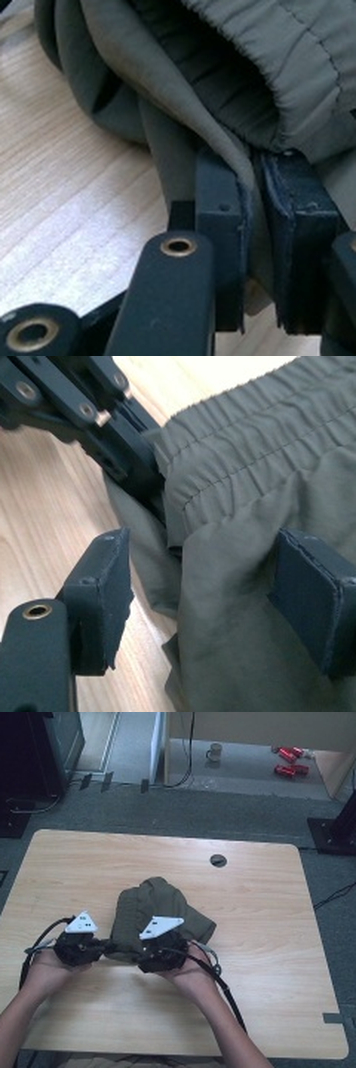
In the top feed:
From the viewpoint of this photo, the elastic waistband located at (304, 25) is 2.9 inches away.
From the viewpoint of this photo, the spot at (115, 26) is 3.6 inches away.
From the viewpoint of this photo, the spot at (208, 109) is 3.7 inches away.
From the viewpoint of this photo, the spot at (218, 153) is 3.7 inches away.
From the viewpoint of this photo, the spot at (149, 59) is 3.6 inches away.
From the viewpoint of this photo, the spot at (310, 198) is 3.0 inches away.
